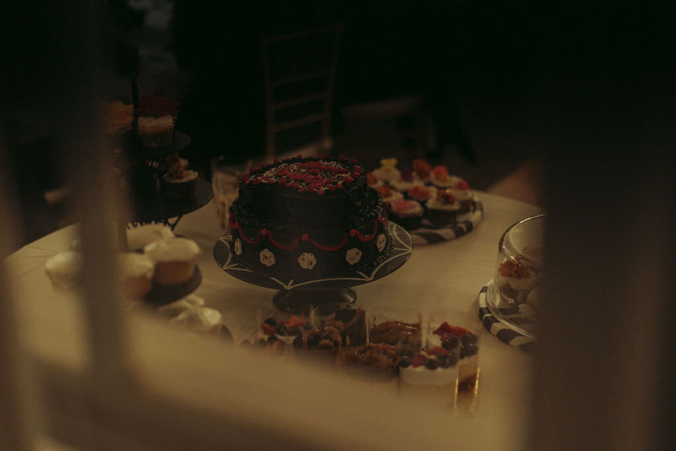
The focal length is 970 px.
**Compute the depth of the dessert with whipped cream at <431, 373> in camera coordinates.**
4.1 feet

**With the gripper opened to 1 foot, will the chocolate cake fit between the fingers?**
Yes

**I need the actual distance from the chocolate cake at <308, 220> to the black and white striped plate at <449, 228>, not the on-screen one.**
1.3 feet

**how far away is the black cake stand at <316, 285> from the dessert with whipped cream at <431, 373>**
0.9 feet

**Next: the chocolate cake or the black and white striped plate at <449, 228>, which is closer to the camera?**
The chocolate cake

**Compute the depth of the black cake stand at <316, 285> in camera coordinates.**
4.7 feet

